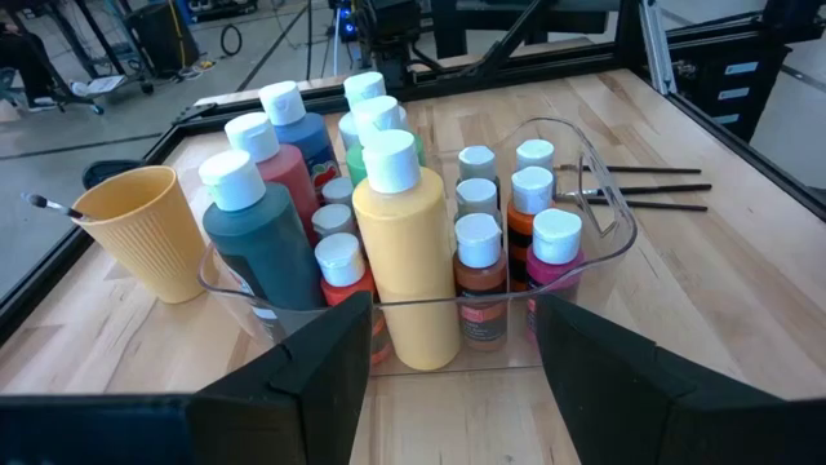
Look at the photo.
### If this photo were printed on thin paper and viewed through the back against a light, would the pink bottle at (251, 133) appear to the right or left of the tall yellow bottle at (400, 207)?
Right

### In a top-to-bottom list of what's in the photo, would the pink bottle at (251, 133) be placed after the tall yellow bottle at (400, 207)?
No

### If a marble started at the pink bottle at (251, 133) and rolled straight toward the right edge of the photo, would it cross the photo's centre line?
Yes

